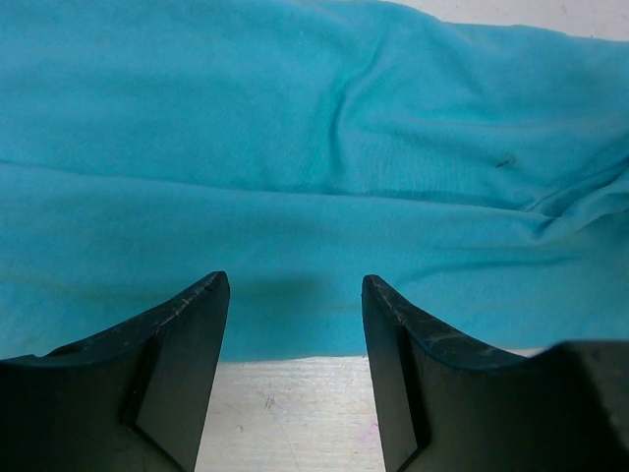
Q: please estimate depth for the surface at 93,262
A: 0.180 metres.
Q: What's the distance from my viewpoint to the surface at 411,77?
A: 0.208 metres.
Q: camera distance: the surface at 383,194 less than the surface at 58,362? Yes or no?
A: No.
